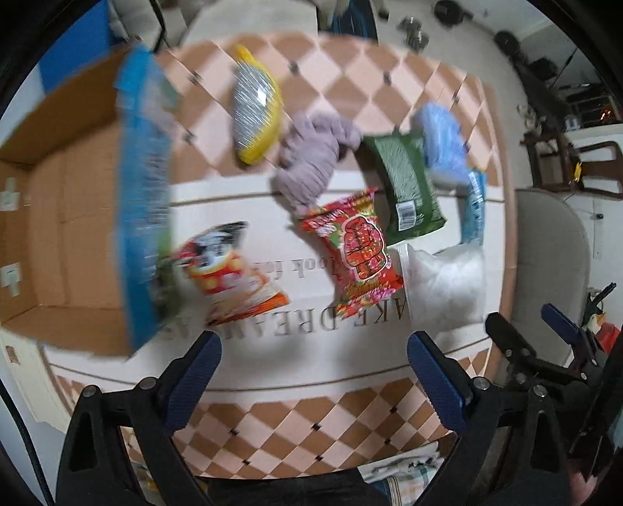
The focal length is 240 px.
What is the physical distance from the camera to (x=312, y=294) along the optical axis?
24.0cm

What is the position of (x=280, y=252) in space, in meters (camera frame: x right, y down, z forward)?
(-0.034, -0.012, 0.231)

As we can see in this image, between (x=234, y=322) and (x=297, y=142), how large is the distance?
19.4 centimetres

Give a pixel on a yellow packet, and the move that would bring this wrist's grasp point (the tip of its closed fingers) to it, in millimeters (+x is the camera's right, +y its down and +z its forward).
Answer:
[255, 105], offset (-57, -188, 56)

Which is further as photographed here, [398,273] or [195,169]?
[398,273]

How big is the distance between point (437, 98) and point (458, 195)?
0.145 meters

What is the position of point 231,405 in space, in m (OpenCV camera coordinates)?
(-0.099, 0.169, 0.237)

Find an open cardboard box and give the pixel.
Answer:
(74, 218)

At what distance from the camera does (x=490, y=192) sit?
0.880 ft

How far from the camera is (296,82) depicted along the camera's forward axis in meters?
0.211

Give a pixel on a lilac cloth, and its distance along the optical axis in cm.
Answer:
(312, 160), 20.6 cm

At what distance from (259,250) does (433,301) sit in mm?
200

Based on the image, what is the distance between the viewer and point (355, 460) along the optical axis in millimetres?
278

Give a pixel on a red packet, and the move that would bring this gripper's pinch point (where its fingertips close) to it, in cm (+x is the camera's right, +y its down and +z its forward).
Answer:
(354, 249), offset (3.9, -5.0, 9.8)

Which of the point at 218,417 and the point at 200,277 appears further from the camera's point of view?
the point at 218,417

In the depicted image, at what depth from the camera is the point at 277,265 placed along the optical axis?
0.232m

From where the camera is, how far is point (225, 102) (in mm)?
201

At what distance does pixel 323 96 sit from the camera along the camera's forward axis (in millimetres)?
219

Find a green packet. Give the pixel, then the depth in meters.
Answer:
(405, 187), 0.218 meters

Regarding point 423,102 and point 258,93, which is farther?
point 423,102

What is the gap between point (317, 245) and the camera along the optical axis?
0.237m

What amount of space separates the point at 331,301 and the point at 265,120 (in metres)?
0.191
